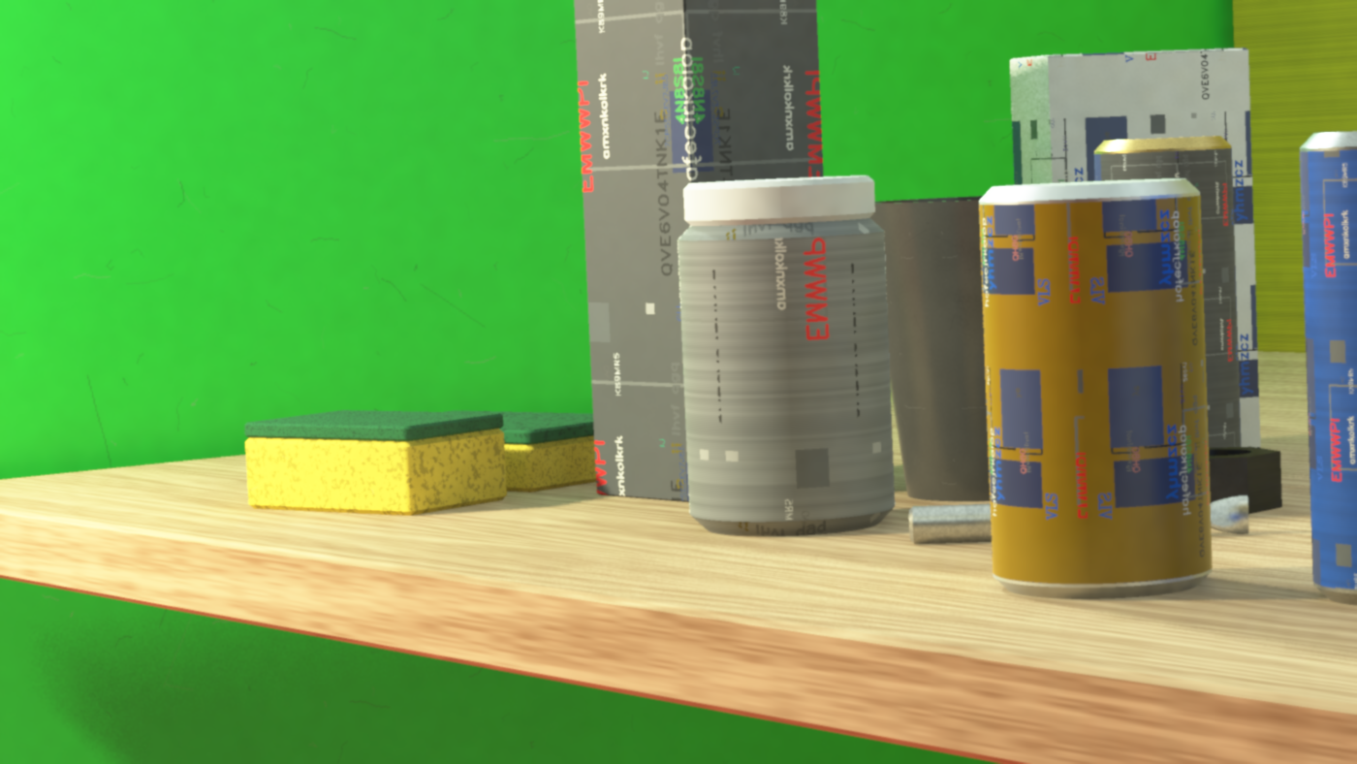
(1) Which is nearer to the camera, would you say: the can at x=1096, y=388 or the sponge at x=376, y=461?
Solution: the can
(2) Which is nearer to the camera, would you say: the jar at x=785, y=357 or pixel x=1165, y=514?
Solution: pixel x=1165, y=514
(3) Which is nearer to the camera, would you say: pixel x=847, y=620 or pixel x=683, y=173?
Solution: pixel x=847, y=620
(4) Which is nearer to the camera, would you say: pixel x=1104, y=709 or pixel x=804, y=271?
Solution: pixel x=1104, y=709
(5) does pixel x=860, y=333 sit further than 180cm away from the lens
Solution: no
(6) From the camera, how far is pixel x=291, y=426?
Solution: 130.1cm
(7) What's the as-the-crow-flies distance from pixel x=1165, y=514 to pixel x=847, y=620?
Solution: 10.1cm
